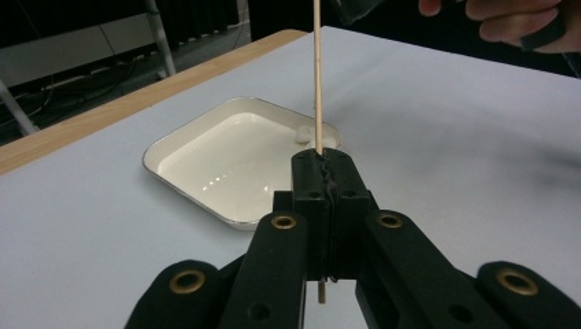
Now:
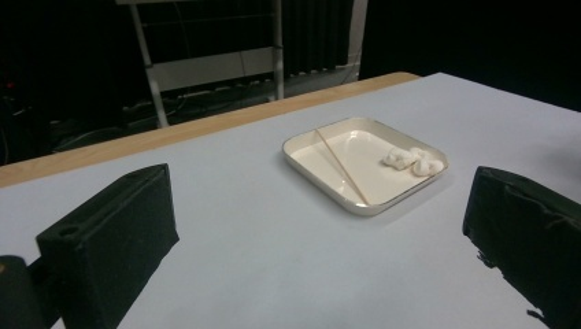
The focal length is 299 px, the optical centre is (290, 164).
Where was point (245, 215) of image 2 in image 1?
[99, 272]
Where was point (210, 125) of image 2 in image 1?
[52, 138]
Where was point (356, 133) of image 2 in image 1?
[240, 117]
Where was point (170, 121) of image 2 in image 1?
[38, 122]
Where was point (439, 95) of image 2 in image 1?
[325, 52]
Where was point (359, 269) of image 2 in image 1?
hidden
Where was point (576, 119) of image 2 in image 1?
[450, 61]
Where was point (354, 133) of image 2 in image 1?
[237, 118]
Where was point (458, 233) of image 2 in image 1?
hidden
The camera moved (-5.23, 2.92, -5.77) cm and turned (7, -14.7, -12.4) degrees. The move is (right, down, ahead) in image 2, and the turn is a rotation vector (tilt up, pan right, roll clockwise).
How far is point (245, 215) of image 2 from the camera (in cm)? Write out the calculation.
In image 1: (99, 272)
Lens distortion: small
Corrected for the turn = (99, 272) rotated by (-7, 14.7, 12.4) degrees = (168, 265)
Parallax in x = 168 − 245 = -77 px
Pixels from centre = 168 − 290 = -122 px
Depth = (focal length × move right − pixels from centre × move ahead) ÷ parallax = (299 × (-5.23) − (-122) × (-5.77)) ÷ (-77) = (-1563.77 − 703.94) ÷ (-77) = -2267.71 ÷ (-77) = 29.5 cm
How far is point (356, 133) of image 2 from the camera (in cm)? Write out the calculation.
In image 1: (240, 117)
Lens distortion: small
Corrected for the turn = (240, 117) rotated by (-7, 14.7, 12.4) degrees = (324, 153)
Parallax in x = 324 − 356 = -32 px
Pixels from centre = 324 − 290 = 34 px
Depth = (focal length × move right − pixels from centre × move ahead) ÷ parallax = (299 × (-5.23) − 34 × (-5.77)) ÷ (-32) = (-1563.77 − (-196.18)) ÷ (-32) = -1367.59 ÷ (-32) = 42.7 cm
